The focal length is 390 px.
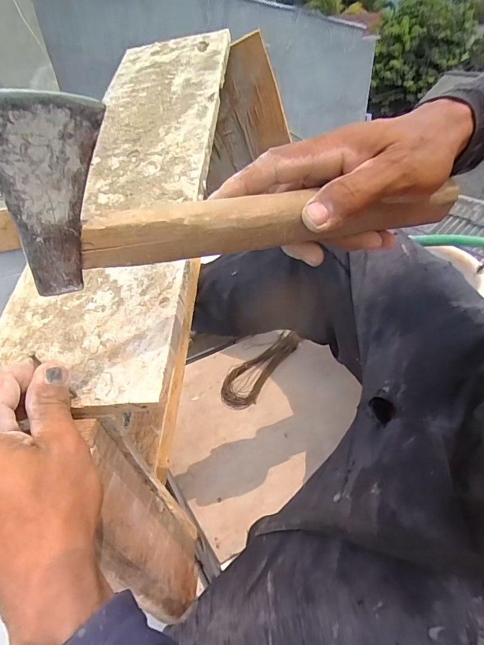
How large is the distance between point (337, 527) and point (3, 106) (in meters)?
0.38

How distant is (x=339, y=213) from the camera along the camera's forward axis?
9.85 inches

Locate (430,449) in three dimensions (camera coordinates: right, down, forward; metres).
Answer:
(0.184, 0.126, 0.385)

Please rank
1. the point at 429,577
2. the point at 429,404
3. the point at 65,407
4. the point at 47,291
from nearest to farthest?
the point at 47,291, the point at 65,407, the point at 429,577, the point at 429,404

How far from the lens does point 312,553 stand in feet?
1.13

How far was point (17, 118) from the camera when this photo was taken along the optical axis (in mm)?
179

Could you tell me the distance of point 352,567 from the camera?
0.33 meters

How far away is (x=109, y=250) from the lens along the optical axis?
0.743 feet

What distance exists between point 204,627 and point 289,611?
7.8 cm

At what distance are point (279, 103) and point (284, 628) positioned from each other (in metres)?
0.74

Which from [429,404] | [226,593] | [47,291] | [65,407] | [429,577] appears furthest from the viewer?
[429,404]

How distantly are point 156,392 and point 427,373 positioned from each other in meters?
0.31

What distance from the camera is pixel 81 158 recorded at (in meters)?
0.20

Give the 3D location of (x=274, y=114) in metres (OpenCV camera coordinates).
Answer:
(0.057, -0.368, 0.721)

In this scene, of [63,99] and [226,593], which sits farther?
[226,593]

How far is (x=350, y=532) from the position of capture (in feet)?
1.13

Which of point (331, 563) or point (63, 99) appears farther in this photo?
point (331, 563)

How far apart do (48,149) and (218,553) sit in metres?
0.47

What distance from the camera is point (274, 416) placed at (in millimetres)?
659

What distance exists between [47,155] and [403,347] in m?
0.39

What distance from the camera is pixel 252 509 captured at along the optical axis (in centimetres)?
52.8

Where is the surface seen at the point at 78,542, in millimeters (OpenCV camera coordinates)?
(-85, 115, 196)

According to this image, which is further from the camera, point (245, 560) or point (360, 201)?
point (245, 560)
